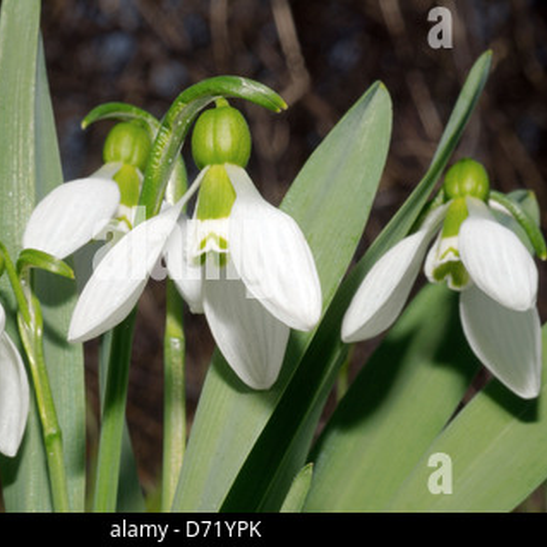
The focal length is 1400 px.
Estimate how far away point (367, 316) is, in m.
0.176
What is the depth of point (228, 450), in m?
0.182
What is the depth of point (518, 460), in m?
0.192
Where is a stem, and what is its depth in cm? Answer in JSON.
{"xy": [40, 383], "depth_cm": 17.8}
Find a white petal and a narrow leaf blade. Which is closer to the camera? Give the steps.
White petal: at (124, 275), depth ≈ 16.5 cm
Narrow leaf blade: at (333, 252), depth ≈ 18.6 cm
Comparison: 16.5 < 18.6
Closer to the camera: white petal
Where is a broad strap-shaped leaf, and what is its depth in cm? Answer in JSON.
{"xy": [60, 307], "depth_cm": 19.8}
